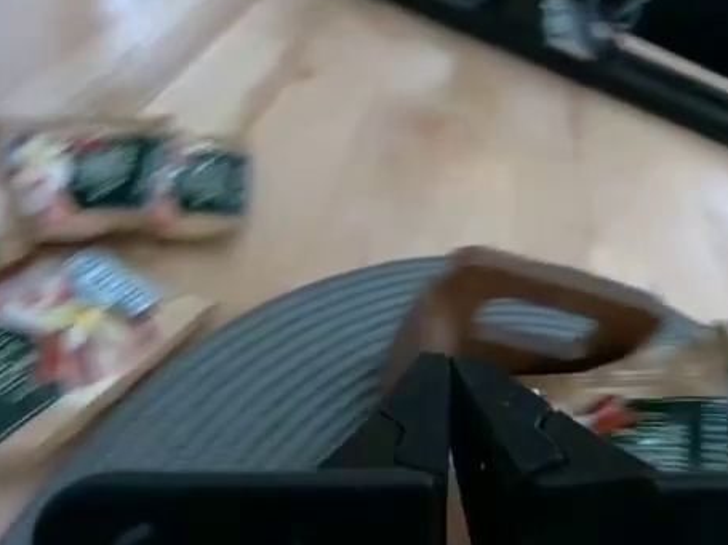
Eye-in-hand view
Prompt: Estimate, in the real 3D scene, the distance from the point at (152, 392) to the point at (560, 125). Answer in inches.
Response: 12.4 inches

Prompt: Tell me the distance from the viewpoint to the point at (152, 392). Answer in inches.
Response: 6.3 inches

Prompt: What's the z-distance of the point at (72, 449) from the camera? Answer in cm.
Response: 14.4 centimetres

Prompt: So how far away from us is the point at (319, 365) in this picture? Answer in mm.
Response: 182 millimetres

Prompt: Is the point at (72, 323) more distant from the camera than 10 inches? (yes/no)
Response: no

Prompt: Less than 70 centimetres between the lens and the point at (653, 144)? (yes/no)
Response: yes

